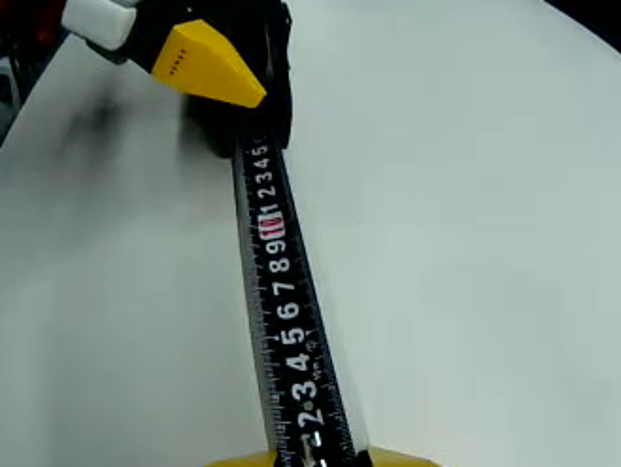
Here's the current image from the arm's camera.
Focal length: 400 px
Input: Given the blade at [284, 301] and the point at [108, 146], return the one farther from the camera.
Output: The point at [108, 146]
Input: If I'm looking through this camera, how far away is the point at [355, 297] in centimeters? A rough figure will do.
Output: 16 centimeters
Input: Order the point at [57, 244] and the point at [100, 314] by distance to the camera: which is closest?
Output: The point at [100, 314]
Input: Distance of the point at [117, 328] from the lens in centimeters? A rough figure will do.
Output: 15 centimeters
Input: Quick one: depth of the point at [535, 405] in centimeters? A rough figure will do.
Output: 12 centimeters
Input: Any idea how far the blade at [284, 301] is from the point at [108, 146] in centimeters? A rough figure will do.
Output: 16 centimeters
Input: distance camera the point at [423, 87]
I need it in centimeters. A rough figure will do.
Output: 24 centimeters
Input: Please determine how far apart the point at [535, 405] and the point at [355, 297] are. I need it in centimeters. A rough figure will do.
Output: 8 centimeters
